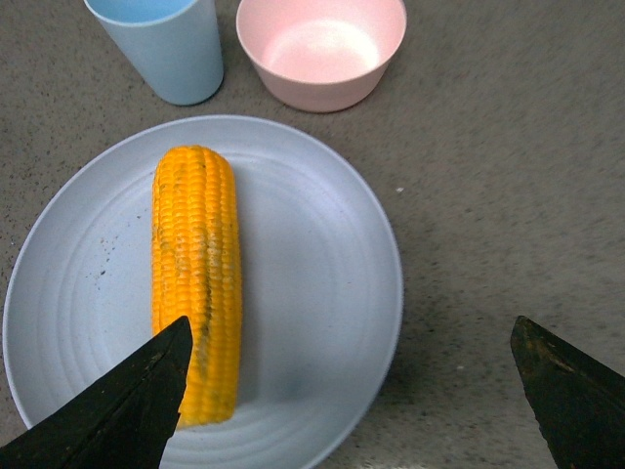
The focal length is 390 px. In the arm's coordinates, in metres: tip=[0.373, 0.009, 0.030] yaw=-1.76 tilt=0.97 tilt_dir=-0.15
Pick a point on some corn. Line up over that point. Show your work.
Corn: pixel (196, 254)
Spot straight below the gripper: (337, 377)
Gap right in the image ≈ -0.071 m
Gap up in the image ≈ 0.054 m
Image right, in the arm's axes = (cos(yaw), sin(yaw)) = (cos(-1.76), sin(-1.76)) = (-0.188, -0.982)
Image up, in the arm's axes = (-sin(yaw), cos(yaw)) = (0.982, -0.188)
Move = gap right × image right + gap up × image up = -0.071 × (-0.188, -0.982) + 0.054 × (0.982, -0.188) = (0.066, 0.060) m
Goal = tip + move = (0.373, 0.009) + (0.066, 0.060) = (0.439, 0.069) m
Distance to move = √(0.066² + 0.060²) = 0.089 m
Lined up before moving (within 0.02 m)? 0.089 ≥ 0.02, so no
